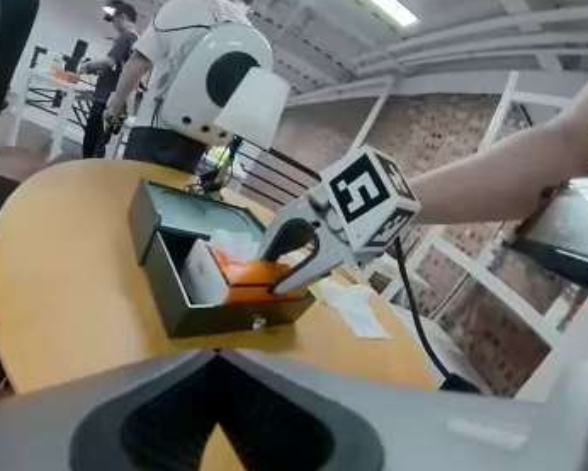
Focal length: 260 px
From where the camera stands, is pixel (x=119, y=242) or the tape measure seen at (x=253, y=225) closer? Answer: No tape measure in view, so I can't say.
